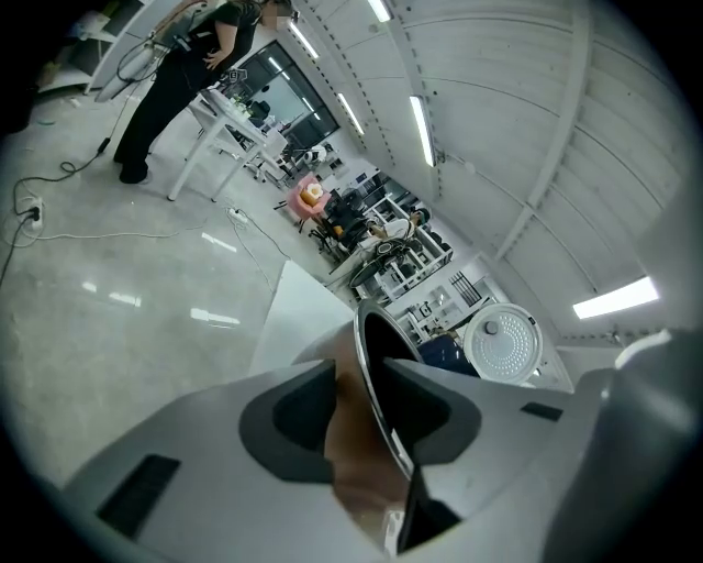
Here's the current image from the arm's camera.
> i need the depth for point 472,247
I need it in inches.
112.2
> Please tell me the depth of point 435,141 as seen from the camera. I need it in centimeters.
213.0
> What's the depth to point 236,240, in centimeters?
131.6
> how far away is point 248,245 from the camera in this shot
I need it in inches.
56.3
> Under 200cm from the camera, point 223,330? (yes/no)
yes
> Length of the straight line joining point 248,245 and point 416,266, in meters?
2.697
